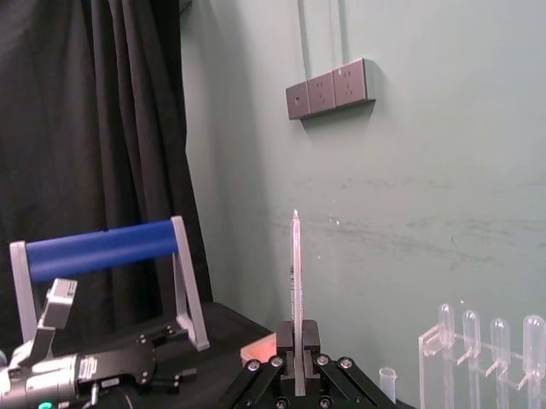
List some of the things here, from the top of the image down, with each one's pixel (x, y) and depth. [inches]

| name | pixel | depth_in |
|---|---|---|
| power outlet | [352, 82] | 28.9 |
| power outlet | [321, 94] | 31.9 |
| power outlet | [298, 103] | 34.7 |
| black curtain | [93, 121] | 44.9 |
| clear test tube | [471, 323] | 11.7 |
| clear test tube | [446, 327] | 12.5 |
| orange block | [262, 349] | 22.7 |
| clear test tube | [501, 352] | 11.0 |
| clear test tube | [387, 377] | 14.2 |

